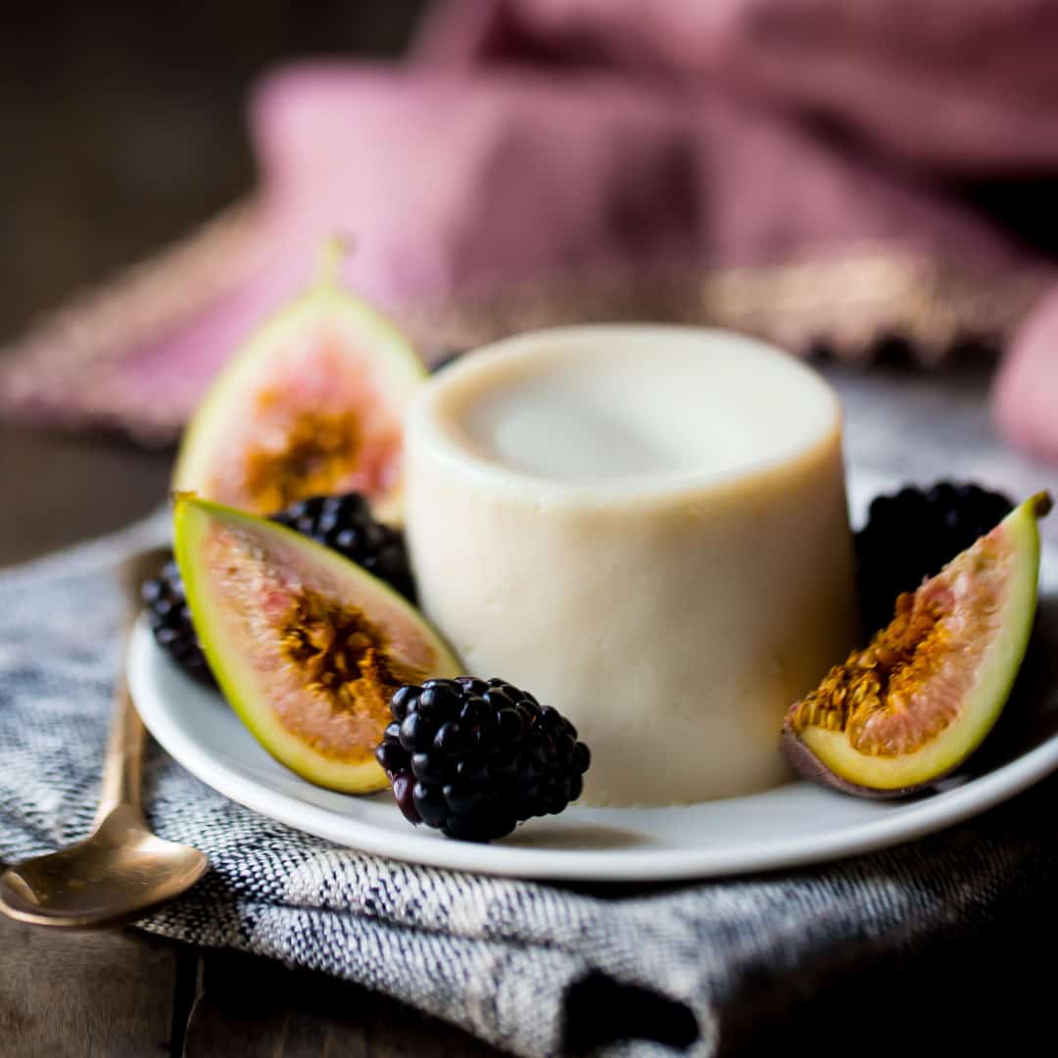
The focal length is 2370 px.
From this vantage point, how far off is the fig slice at (927, 671) (centimeters)? Round it.
Answer:
33 cm.
So how long's the fig slice at (927, 671) (centimeters)? Round it.
Answer:
5 cm.
Can I get the width of the fig slice at (927, 671) (centimeters)? Round it.
Answer:
2 cm.
Is the width of the panna cotta above 5 cm?
Answer:
Yes.
